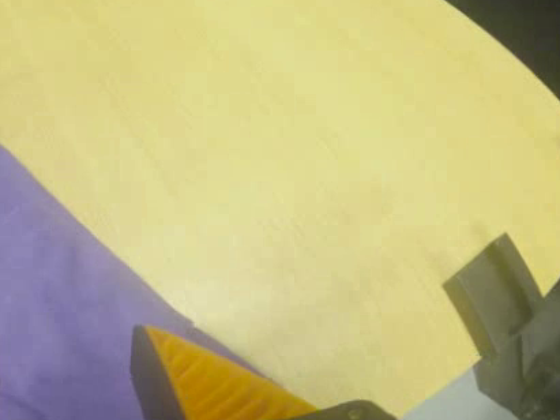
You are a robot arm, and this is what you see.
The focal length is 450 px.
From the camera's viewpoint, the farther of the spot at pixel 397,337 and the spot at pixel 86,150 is the spot at pixel 86,150.
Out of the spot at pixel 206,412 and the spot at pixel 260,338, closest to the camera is the spot at pixel 206,412.
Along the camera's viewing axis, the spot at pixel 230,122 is two hundred eighty-two millimetres out.
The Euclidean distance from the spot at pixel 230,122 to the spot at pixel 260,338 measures one hundred fifty-three millimetres.
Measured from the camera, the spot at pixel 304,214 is two hundred fifty-five millimetres away.
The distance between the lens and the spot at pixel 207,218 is two hundred forty-nine millimetres.
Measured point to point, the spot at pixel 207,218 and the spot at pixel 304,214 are fifty-six millimetres apart.
